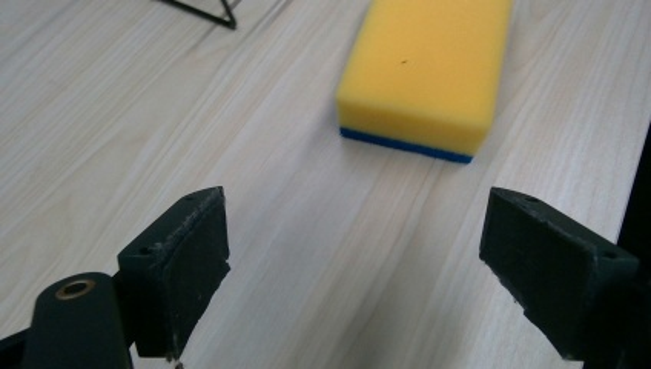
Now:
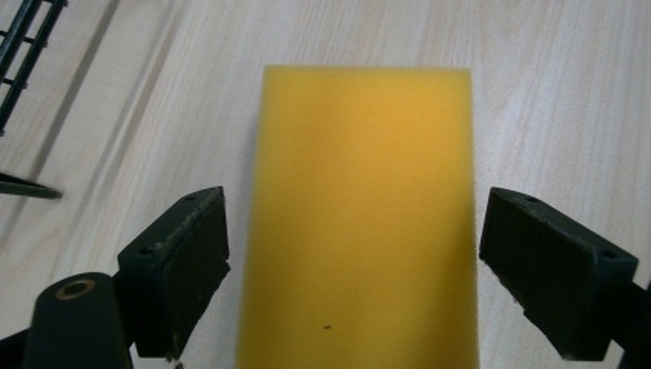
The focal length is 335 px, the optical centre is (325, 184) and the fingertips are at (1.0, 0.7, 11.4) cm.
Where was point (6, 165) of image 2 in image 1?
[209, 9]
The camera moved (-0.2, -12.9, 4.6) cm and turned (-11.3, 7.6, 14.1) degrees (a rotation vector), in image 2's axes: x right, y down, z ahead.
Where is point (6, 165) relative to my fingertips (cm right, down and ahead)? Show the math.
Match in image 1: (209, 9)
Lens distortion: small
Corrected for the turn = (209, 9) rotated by (11.3, -7.6, -14.1) degrees = (79, -54)
Shift in y = -54 - 165 = -219 px
Pixels from centre = -54 - 184 = -238 px
Depth = (focal length * move down - pixels from centre * move ahead) / shift = (335 * (-12.9) - (-238) * 4.6) / (-219) = (-4321.5 - (-1094.8)) / (-219) = -3226.7 / (-219) = 14.7 cm
Right of the camera ~ -14.2 cm
Down from the camera ~ -0.9 cm
Offset = (right, down, depth) - fingertips = (-14.2, -0.9, 14.7) - (1.0, 0.7, 11.4) = (-15.2, -1.6, 3.3) cm
Between the fingers? no
